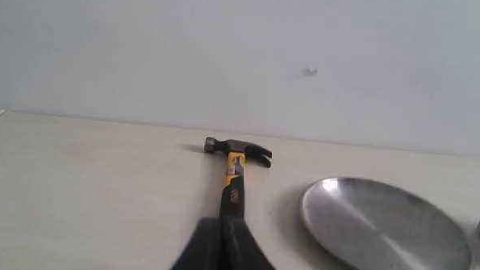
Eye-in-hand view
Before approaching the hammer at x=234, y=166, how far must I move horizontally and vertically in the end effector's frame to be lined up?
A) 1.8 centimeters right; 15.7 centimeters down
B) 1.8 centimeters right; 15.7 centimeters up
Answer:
A
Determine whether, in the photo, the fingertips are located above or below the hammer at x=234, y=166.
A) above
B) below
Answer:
B
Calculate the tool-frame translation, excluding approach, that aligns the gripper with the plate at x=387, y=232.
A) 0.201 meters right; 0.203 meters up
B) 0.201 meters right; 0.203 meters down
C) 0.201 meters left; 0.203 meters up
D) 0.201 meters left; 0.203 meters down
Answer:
B
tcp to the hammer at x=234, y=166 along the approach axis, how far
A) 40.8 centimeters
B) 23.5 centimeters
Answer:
A
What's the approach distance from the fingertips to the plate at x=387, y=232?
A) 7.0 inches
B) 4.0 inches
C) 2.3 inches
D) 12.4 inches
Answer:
D
